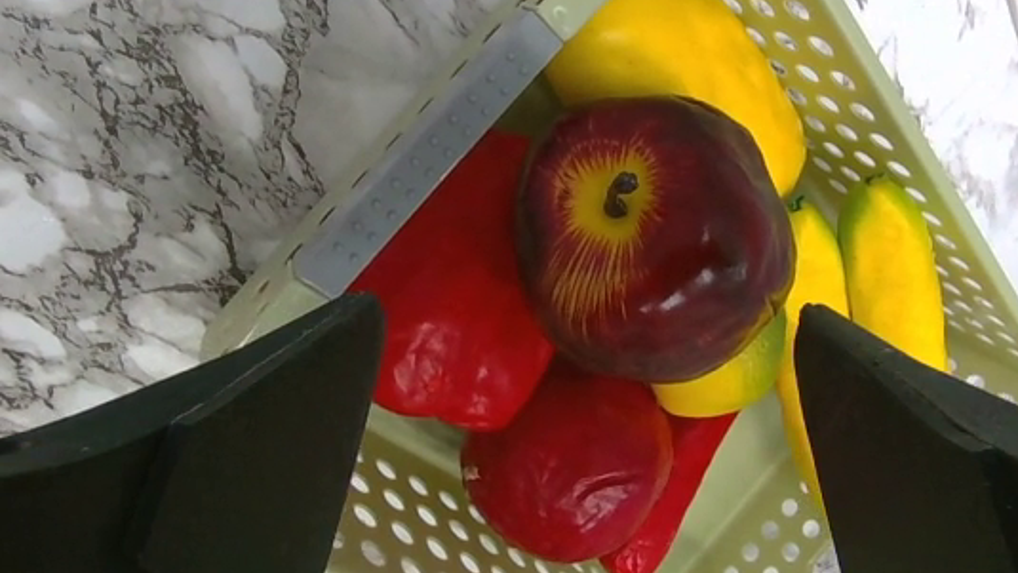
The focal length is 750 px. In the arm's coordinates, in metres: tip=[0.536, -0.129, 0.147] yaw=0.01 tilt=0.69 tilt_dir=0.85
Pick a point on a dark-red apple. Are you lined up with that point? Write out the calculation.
Dark-red apple: at (651, 238)
Where the gripper would land, going straight down: (531, 272)
Gap right in the image ≈ 0.021 m
Gap up in the image ≈ 0.011 m
Image right, in the arm's axes = (cos(yaw), sin(yaw)) = (cos(0.01), sin(0.01)) = (1.000, 0.010)
Image up, in the arm's axes = (-sin(yaw), cos(yaw)) = (-0.010, 1.000)
Move = gap right × image right + gap up × image up = 0.021 × (1.000, 0.010) + 0.011 × (-0.010, 1.000) = (0.021, 0.011) m
Target = tip + move = (0.536, -0.129) + (0.021, 0.011) = (0.557, -0.118) m
Length of the move = √(0.021² + 0.011²) = 0.024 m
Lined up (within 0.02 m)? 0.024 ≥ 0.02, so no
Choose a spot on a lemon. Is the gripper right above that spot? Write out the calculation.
Lemon: at (666, 48)
Where the gripper would land, going straight down: (531, 272)
Gap right in the image ≈ 0.059 m
Gap up in the image ≈ 0.041 m
Image right, in the arm's axes = (cos(yaw), sin(yaw)) = (cos(0.01), sin(0.01)) = (1.000, 0.010)
Image up, in the arm's axes = (-sin(yaw), cos(yaw)) = (-0.010, 1.000)
Move = gap right × image right + gap up × image up = 0.059 × (1.000, 0.010) + 0.041 × (-0.010, 1.000) = (0.059, 0.042) m
Target = tip + move = (0.536, -0.129) + (0.059, 0.042) = (0.595, -0.087) m
Length of the move = √(0.059² + 0.042²) = 0.072 m
Lined up (within 0.02 m)? 0.072 ≥ 0.02, so no
